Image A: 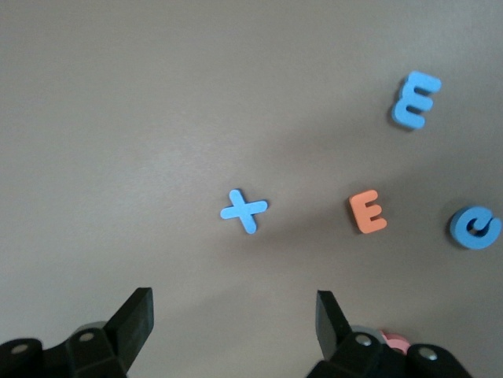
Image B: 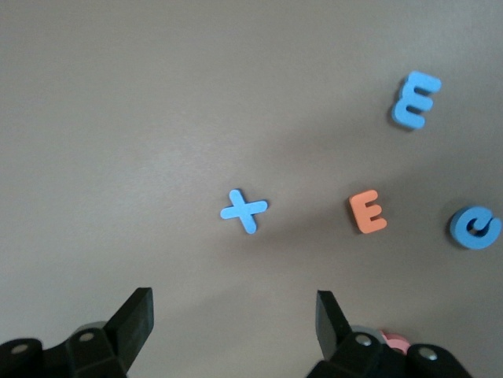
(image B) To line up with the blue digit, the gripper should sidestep right.
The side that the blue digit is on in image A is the right.
